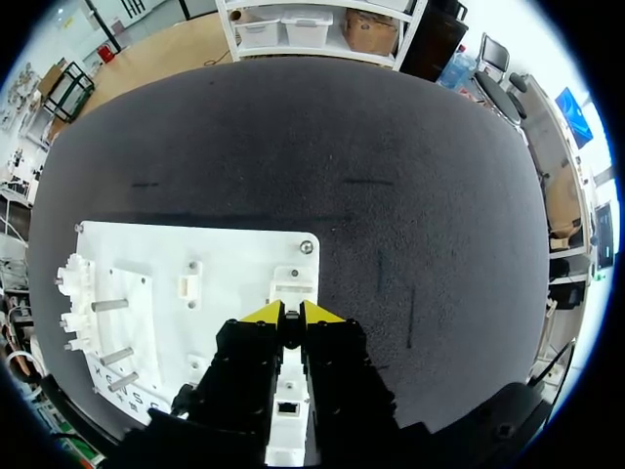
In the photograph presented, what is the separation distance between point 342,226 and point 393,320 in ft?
0.29

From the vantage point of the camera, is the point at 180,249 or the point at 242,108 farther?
the point at 242,108

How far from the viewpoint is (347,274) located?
15.2cm

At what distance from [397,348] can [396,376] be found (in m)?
0.03

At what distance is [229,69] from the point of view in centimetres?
19.2

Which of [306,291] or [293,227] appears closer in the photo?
[306,291]

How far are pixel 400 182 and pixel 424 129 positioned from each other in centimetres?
8.2

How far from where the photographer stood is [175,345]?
0.424ft

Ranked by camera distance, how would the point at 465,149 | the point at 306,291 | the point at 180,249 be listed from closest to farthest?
the point at 306,291
the point at 180,249
the point at 465,149

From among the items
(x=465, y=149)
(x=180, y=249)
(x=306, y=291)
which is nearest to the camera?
(x=306, y=291)

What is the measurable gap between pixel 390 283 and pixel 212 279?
0.14 meters

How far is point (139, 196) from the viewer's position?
0.525 feet

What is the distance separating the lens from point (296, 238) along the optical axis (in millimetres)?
146

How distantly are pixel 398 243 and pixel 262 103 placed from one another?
185 millimetres

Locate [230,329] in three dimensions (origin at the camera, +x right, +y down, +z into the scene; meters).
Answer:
(-0.029, 0.042, 0.076)

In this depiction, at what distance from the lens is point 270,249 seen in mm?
145

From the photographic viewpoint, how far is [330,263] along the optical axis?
0.502 ft

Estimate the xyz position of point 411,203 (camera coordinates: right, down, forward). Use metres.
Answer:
(0.097, -0.022, 0.162)

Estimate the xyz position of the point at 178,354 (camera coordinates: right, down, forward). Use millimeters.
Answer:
(-104, 107, 128)

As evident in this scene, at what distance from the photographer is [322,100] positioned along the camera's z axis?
181 millimetres

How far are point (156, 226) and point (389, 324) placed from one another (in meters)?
0.21

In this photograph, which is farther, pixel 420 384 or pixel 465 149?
pixel 465 149

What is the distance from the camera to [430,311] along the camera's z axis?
0.478 feet
